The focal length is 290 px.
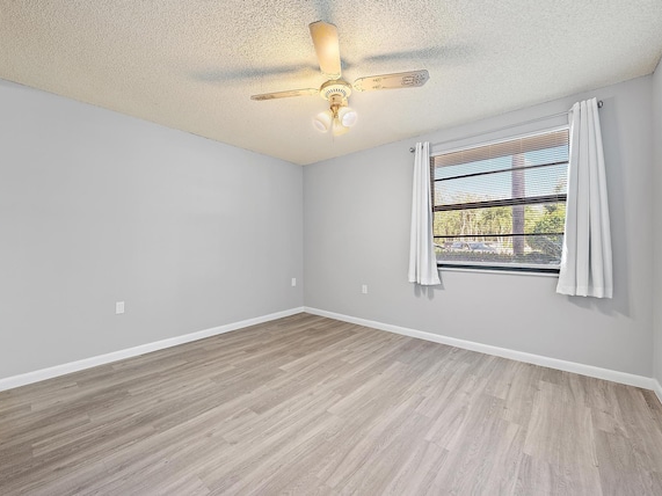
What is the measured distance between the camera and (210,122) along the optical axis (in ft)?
10.2

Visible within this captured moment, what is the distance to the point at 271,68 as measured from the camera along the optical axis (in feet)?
7.17

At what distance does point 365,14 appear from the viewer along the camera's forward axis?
1697 millimetres

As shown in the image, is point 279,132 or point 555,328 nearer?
point 555,328

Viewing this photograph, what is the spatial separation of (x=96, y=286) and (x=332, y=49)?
2.87m

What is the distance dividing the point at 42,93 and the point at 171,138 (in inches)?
42.0

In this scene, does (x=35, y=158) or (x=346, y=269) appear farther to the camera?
(x=346, y=269)

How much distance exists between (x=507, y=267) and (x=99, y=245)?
4.04 metres

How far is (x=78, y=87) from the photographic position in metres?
2.35

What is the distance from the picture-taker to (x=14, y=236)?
2249mm

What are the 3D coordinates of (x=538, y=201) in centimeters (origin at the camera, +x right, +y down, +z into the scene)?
(199, -45, 293)

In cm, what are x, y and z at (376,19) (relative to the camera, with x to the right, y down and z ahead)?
(26, -134, 174)

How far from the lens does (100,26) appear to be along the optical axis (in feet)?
5.63

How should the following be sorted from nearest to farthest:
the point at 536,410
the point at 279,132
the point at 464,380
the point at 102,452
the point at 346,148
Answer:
the point at 102,452, the point at 536,410, the point at 464,380, the point at 279,132, the point at 346,148

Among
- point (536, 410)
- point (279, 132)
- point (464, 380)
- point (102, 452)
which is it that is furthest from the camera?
point (279, 132)

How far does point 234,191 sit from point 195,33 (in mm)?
2217

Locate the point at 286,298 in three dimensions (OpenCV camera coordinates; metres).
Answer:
(-0.72, 0.80, 4.63)

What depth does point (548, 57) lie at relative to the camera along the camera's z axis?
2.15 m

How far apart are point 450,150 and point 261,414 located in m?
3.25

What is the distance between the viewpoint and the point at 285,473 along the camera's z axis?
148 centimetres

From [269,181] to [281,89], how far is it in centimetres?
197

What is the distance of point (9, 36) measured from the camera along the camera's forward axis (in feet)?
5.82

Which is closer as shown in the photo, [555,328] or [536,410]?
[536,410]
